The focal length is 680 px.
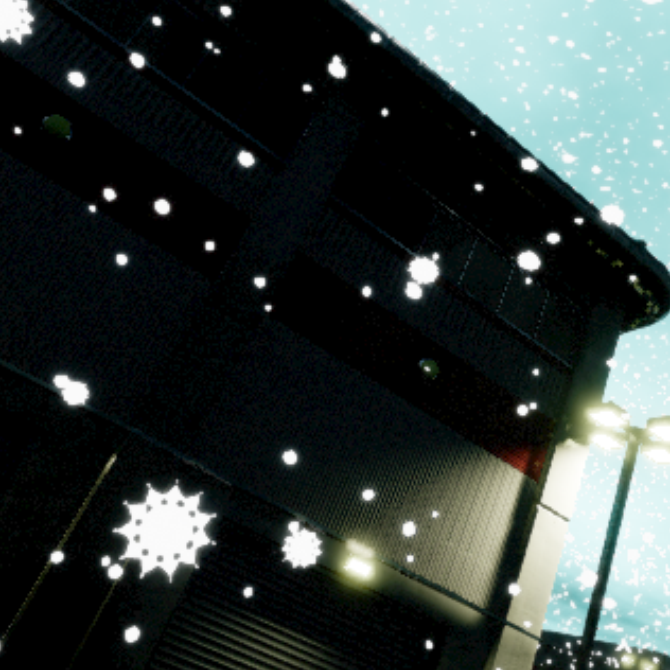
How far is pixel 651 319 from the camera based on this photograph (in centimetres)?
1674

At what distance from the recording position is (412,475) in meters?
13.1

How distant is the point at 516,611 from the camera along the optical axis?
13157 millimetres

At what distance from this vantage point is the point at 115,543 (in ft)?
34.5

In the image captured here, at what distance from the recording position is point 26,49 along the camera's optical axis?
12.0 metres

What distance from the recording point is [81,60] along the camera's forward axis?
1236 centimetres

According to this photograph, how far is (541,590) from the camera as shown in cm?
1353

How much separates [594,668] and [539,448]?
3650cm

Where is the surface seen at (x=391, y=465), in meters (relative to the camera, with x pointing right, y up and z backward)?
(1.16, -2.54, -13.01)

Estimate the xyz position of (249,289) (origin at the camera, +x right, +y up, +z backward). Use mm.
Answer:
(-1460, 794, -12418)

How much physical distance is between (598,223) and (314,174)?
265 inches

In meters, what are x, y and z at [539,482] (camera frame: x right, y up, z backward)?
(4.52, -3.23, -14.34)

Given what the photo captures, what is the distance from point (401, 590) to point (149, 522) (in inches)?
470

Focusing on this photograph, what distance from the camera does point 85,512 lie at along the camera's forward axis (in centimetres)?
1047

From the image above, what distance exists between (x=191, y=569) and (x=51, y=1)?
9991mm

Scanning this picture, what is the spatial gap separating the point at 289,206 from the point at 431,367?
168 inches

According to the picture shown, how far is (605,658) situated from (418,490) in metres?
38.0
